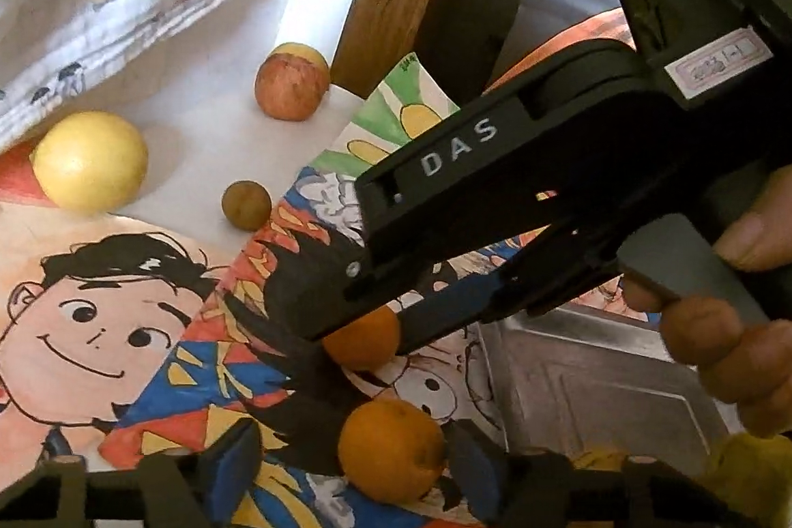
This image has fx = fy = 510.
(1) Which object has less sideways clearance from the picture's right border, the yellow round fruit at x=758, y=477 or the small brown fruit at x=247, y=203? Return JSON.
Solution: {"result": "the yellow round fruit"}
(2) To look directly at the yellow round fruit at x=758, y=477, should a person facing the camera head-on turn left or right? Return JSON.
Solution: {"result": "left"}
(3) Reading the picture as a north-up map, is the small brown fruit at x=247, y=203 further south than the yellow round fruit at x=758, y=477? Return JSON.
Solution: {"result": "no"}
